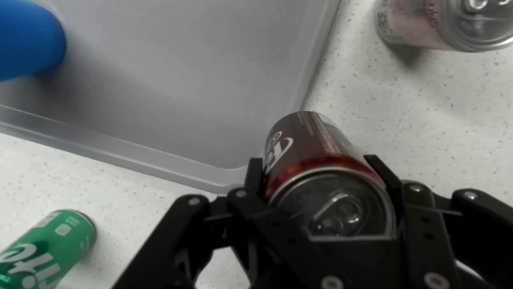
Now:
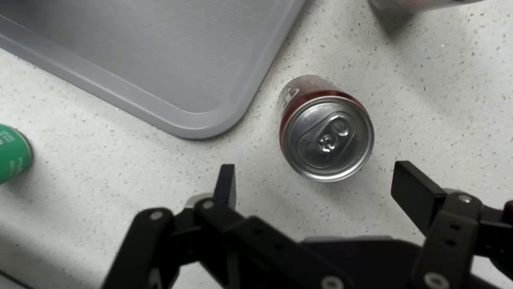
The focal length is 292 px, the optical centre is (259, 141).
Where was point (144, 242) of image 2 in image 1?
on the gripper
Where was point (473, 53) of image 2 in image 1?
[496, 63]
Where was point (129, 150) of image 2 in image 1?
hidden
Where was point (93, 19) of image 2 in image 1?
[128, 105]
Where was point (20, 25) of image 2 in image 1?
[66, 123]
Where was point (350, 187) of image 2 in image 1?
hidden
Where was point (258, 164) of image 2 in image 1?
hidden
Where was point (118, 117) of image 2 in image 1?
[165, 184]
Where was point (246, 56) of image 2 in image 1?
[272, 110]
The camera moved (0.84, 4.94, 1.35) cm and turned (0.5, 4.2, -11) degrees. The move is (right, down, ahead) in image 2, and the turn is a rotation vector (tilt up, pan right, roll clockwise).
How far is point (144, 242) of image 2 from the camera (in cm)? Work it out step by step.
Same point in image 1: it moves with the camera, so can't triangulate
Depth ≈ 9.1 cm
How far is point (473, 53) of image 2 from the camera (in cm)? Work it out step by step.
Same point in image 1: (496, 63)
Lens distortion: small
With the camera's turn undone = (496, 63) rotated by (-0.5, -4.2, 11) degrees = (472, 112)
Shift in y = 112 - 53 = 59 px
Pixels from centre = 112 - 141 = -29 px
Depth = (focal length · move down - pixels from centre · move ahead) / shift = (292 · 4.94 - (-29) · 1.35) / 59 = (1442.48 - (-39.15)) / 59 = 1481.63 / 59 = 25.1 cm
